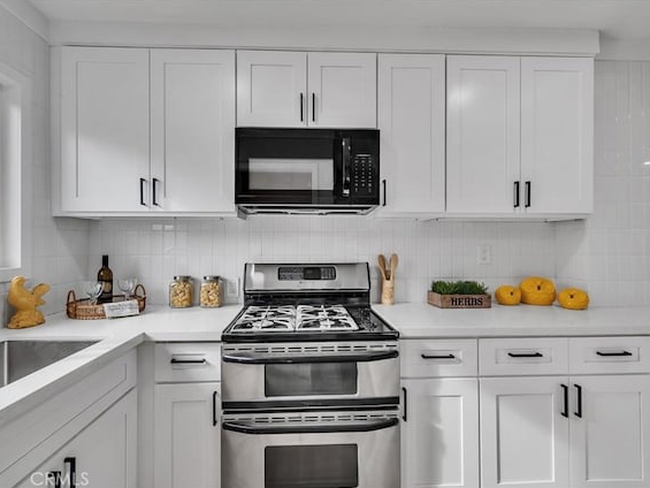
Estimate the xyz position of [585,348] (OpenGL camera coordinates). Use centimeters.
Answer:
(114, -46, -175)

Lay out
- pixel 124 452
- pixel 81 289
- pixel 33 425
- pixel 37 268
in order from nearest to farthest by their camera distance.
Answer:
1. pixel 33 425
2. pixel 124 452
3. pixel 37 268
4. pixel 81 289

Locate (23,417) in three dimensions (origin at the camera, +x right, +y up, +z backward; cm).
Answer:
(-74, -42, -93)

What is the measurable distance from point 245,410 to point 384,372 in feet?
1.92

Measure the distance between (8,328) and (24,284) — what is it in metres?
0.20

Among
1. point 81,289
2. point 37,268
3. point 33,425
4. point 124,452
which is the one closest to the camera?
point 33,425

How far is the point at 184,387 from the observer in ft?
5.20

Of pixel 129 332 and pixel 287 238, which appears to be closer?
pixel 129 332

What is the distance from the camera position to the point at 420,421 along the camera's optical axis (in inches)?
66.5

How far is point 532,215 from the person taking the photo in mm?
2055

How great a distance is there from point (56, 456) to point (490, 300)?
6.67 ft

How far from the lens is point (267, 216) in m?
2.26

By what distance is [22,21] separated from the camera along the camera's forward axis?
1667 mm

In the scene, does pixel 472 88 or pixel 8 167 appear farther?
pixel 472 88

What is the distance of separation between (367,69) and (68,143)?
1.52m

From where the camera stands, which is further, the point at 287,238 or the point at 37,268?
the point at 287,238

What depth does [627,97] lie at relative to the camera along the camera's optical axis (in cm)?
224

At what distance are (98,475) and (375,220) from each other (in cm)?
174

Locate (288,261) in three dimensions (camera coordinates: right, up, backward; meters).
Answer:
(-0.22, -0.10, -2.27)

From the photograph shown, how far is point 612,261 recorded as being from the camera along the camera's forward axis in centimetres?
223

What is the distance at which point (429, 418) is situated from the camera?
1692 mm

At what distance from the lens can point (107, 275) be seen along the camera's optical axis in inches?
82.9

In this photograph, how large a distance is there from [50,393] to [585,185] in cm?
240
